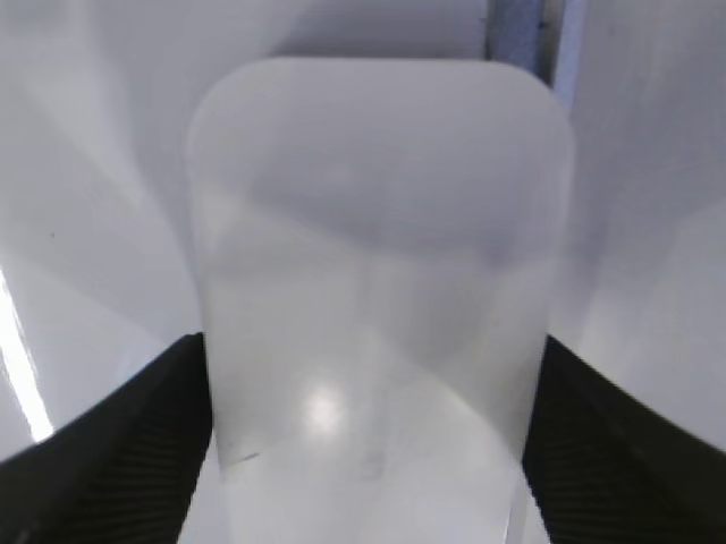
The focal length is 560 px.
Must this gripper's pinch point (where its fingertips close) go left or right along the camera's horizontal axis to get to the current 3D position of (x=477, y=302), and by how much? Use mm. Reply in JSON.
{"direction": "right", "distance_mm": 21}

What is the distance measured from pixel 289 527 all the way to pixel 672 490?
0.080 metres

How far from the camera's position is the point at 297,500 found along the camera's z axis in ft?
0.377

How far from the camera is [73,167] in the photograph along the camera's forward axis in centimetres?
11.5

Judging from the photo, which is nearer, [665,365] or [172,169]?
[172,169]

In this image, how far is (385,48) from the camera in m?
0.106

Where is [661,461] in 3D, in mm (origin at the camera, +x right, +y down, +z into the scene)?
(39, 27, 73)

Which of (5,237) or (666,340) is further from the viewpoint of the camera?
(666,340)

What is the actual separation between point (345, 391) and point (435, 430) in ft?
0.064

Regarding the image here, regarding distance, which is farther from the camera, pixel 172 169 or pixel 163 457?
pixel 172 169

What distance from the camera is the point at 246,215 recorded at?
0.297 ft

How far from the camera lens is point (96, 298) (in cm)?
12.9

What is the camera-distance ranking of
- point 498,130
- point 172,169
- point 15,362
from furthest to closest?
point 15,362 > point 172,169 > point 498,130

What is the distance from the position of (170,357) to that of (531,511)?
0.132 metres

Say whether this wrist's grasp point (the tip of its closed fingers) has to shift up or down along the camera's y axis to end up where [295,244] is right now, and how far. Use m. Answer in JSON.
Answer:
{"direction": "up", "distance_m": 0.027}

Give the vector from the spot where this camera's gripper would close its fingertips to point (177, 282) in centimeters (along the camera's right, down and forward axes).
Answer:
(-4.2, -1.8, 0.7)

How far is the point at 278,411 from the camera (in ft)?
0.348

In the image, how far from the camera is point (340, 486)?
4.46 inches

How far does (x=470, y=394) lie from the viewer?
0.345 ft

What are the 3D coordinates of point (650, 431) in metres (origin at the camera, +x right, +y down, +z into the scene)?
(0.041, 0.026, 0.081)

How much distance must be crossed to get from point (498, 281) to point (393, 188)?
2.5 centimetres

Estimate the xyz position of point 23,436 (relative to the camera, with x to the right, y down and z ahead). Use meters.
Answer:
(-0.090, 0.049, 0.148)

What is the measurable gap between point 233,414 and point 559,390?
0.196 feet

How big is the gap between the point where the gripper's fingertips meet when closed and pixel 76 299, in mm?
67

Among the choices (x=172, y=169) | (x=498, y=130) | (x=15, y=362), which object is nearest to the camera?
(x=498, y=130)

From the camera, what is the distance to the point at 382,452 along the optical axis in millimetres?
110

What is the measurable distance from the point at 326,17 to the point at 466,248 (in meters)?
0.050
